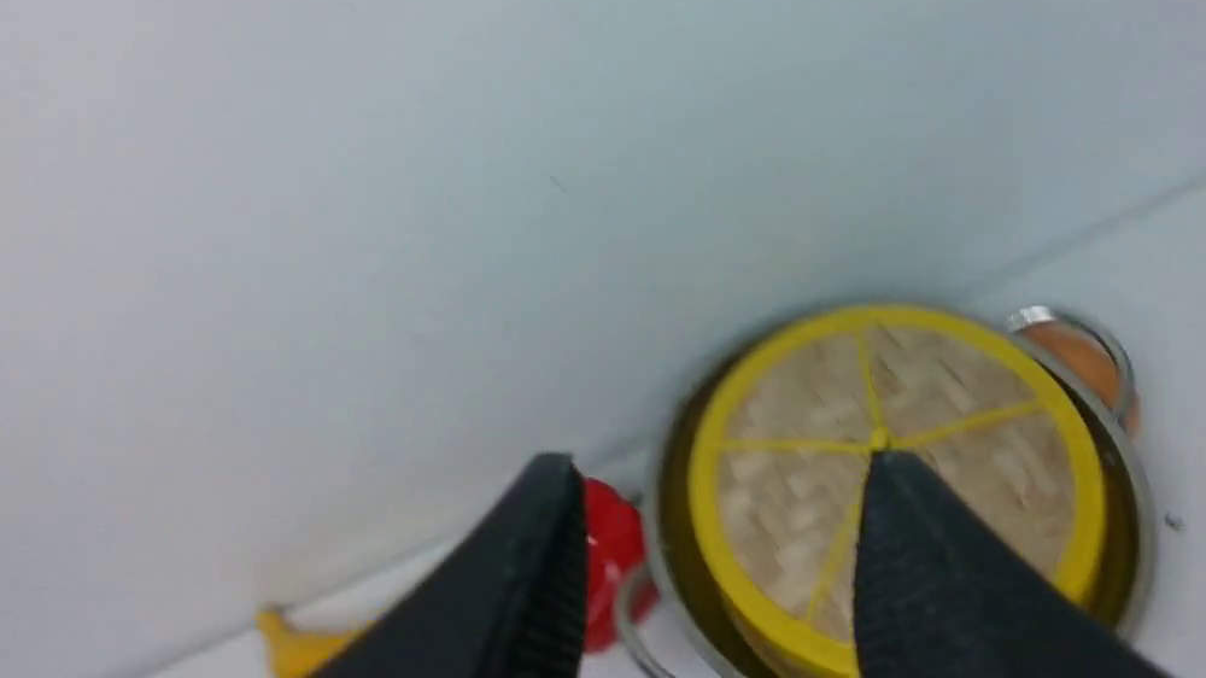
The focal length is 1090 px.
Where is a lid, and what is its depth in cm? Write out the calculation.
Location: (879, 378)
Opposite edges: (697, 539), (1079, 416)
Apparent size = √((1079 - 697)² + (539 - 416)²) = 401 px
True size ≈ 22.5 cm
Depth = focal length × true size / apparent size = 1090 × 22.5 / 401 = 61.2 cm
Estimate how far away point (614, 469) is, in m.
0.696
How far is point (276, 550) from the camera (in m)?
0.617
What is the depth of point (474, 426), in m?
0.613
